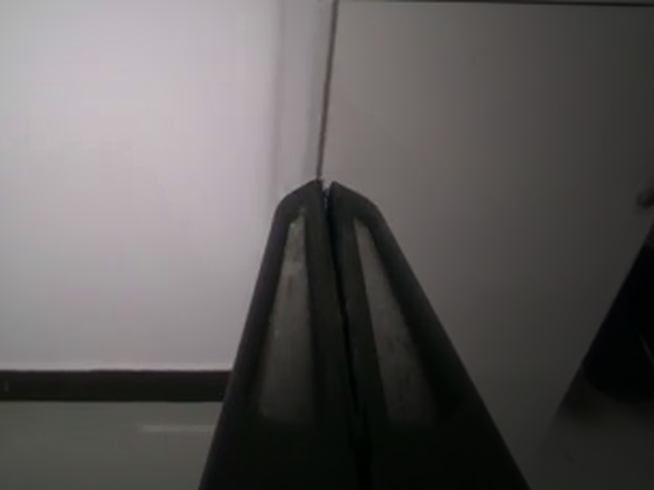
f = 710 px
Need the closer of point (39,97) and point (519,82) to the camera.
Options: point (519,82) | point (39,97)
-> point (519,82)
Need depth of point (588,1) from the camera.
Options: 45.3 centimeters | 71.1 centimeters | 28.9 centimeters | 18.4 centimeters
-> 45.3 centimeters
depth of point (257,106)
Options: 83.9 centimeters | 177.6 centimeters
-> 83.9 centimeters
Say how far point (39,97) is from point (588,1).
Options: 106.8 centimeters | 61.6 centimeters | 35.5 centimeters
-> 61.6 centimeters
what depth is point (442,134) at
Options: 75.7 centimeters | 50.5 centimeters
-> 50.5 centimeters
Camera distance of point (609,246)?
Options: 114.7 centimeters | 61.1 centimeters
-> 61.1 centimeters
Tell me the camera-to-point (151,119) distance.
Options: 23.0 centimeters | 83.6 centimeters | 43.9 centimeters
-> 83.6 centimeters
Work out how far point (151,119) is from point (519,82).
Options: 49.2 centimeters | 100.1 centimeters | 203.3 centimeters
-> 49.2 centimeters
